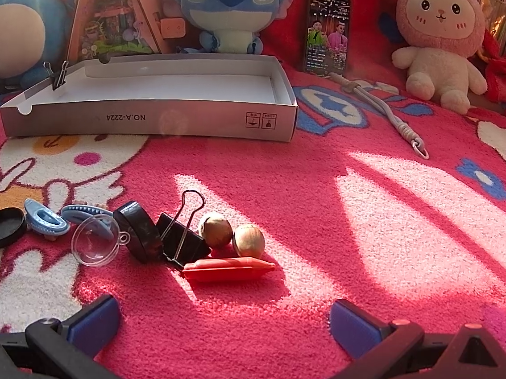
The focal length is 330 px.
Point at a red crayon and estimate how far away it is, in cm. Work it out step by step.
Pixel: (247, 267)
Edges: (182, 271), (274, 267)
Size in the image = √((274 - 182)² + (271 - 267)²) = 92 px
Real size ≈ 4.6 cm
Depth = focal length × real size / size in the image = 330 × 4.6 / 92 = 16.5 cm
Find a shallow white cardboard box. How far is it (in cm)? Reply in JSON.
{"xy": [205, 82], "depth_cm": 42.5}
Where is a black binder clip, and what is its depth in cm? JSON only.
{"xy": [183, 247], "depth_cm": 17.4}
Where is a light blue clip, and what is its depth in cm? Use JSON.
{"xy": [42, 219], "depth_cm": 18.1}
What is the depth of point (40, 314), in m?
0.141
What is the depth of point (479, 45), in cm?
38.1
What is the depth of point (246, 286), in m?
0.165
